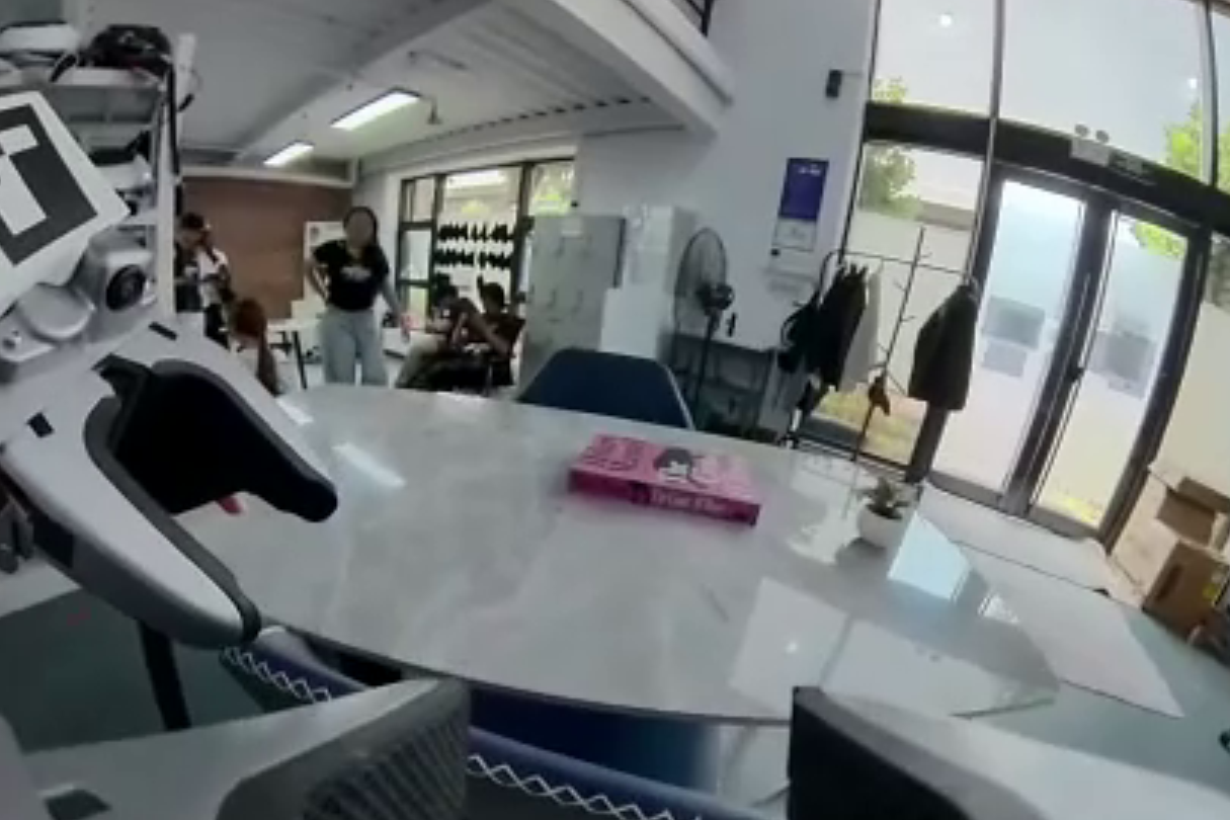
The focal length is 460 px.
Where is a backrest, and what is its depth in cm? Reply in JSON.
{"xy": [581, 378], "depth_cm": 110.0}
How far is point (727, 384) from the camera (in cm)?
349.3
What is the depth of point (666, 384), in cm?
108.7
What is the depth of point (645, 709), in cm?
29.4
